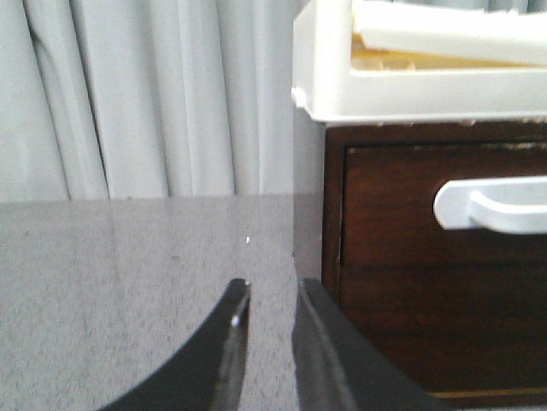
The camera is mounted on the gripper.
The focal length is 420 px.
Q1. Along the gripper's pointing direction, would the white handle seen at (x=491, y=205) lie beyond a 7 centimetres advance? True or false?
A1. True

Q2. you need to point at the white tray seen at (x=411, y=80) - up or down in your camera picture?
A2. Up

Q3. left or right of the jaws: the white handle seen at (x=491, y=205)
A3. Right

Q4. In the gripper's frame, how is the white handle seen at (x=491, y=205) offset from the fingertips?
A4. Right 12.7 centimetres, down 2.4 centimetres, forward 12.7 centimetres

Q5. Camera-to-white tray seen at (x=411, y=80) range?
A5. About 25.2 centimetres

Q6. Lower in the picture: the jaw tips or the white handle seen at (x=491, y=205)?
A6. The jaw tips

